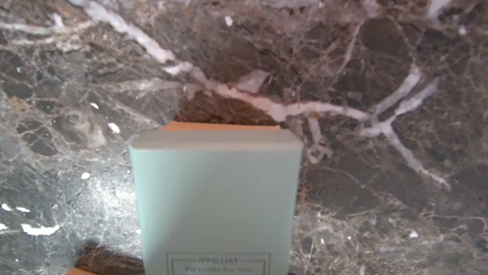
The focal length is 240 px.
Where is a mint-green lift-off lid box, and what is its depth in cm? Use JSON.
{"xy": [214, 180], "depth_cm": 7.5}
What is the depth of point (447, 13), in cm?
9.3
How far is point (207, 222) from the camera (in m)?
0.079
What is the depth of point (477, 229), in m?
0.121
